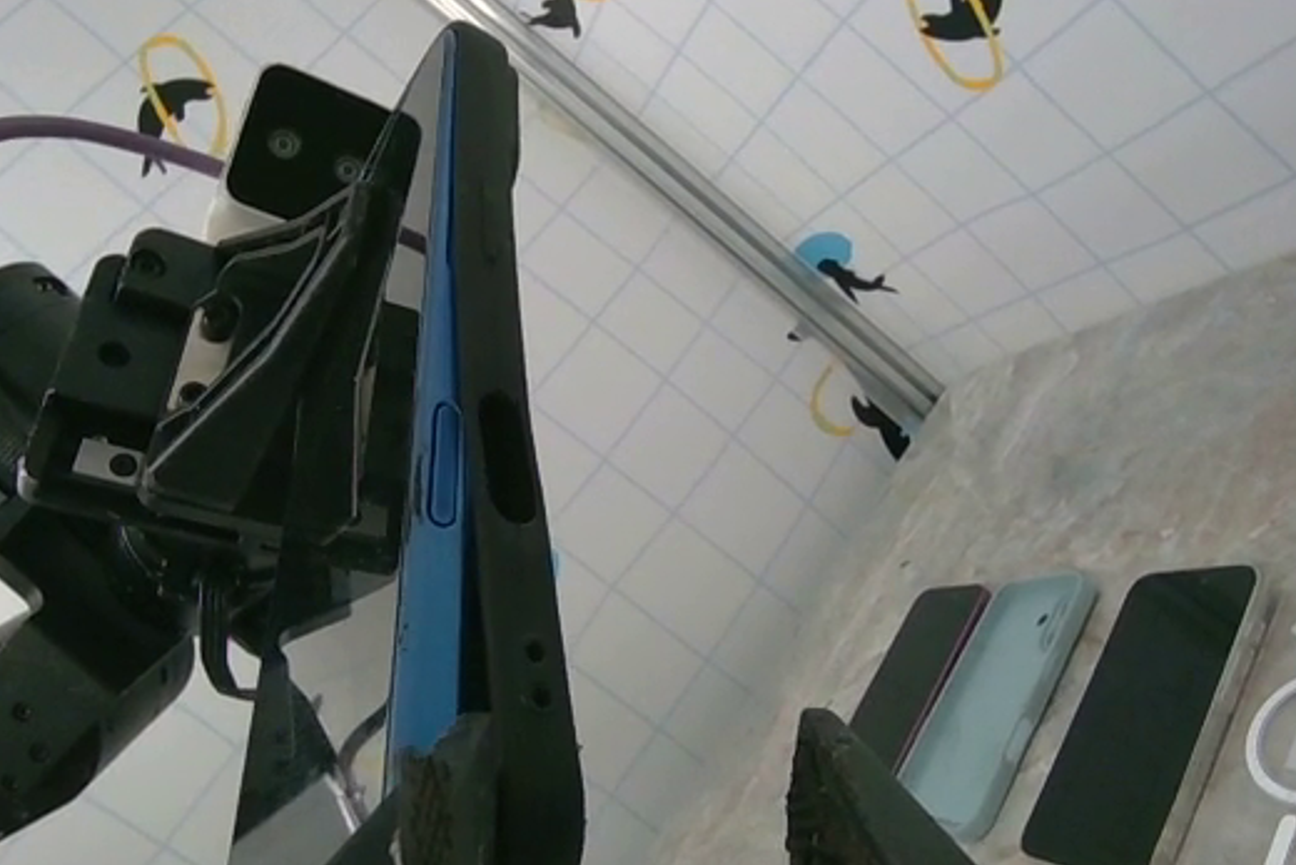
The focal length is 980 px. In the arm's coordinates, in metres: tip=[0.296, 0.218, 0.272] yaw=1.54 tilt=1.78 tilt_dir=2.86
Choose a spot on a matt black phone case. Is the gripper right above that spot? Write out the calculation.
Matt black phone case: pixel (522, 656)
Going straight down, the gripper lands: below the image
Offset right in the image: about -0.003 m
Offset up in the image: about 0.011 m
Image right, in the arm's axes = (cos(yaw), sin(yaw)) = (cos(1.54), sin(1.54)) = (0.031, 1.000)
Image up, in the arm's axes = (-sin(yaw), cos(yaw)) = (-1.000, 0.031)
Move = offset right * image right + offset up * image up = -0.003 * (0.031, 1.000) + 0.011 * (-1.000, 0.031) = (-0.011, -0.003) m
Goal = tip + move = (0.296, 0.218) + (-0.011, -0.003) = (0.285, 0.215) m
Distance to move = sqrt((-0.011)^2 + (-0.003)^2) = 0.011 m
Lined up (within 0.02 m)? 0.011 < 0.02, so yes
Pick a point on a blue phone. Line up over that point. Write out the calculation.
Blue phone: pixel (429, 631)
Going straight down, the gripper lands: below the image
Offset right in the image: about -0.007 m
Offset up in the image: about 0.011 m
Image right, in the arm's axes = (cos(yaw), sin(yaw)) = (cos(1.54), sin(1.54)) = (0.031, 1.000)
Image up, in the arm's axes = (-sin(yaw), cos(yaw)) = (-1.000, 0.031)
Move = offset right * image right + offset up * image up = -0.007 * (0.031, 1.000) + 0.011 * (-1.000, 0.031) = (-0.011, -0.007) m
Goal = tip + move = (0.296, 0.218) + (-0.011, -0.007) = (0.285, 0.211) m
Distance to move = sqrt((-0.011)^2 + (-0.007)^2) = 0.013 m
Already lined up (within 0.02 m)? 0.013 < 0.02, so yes
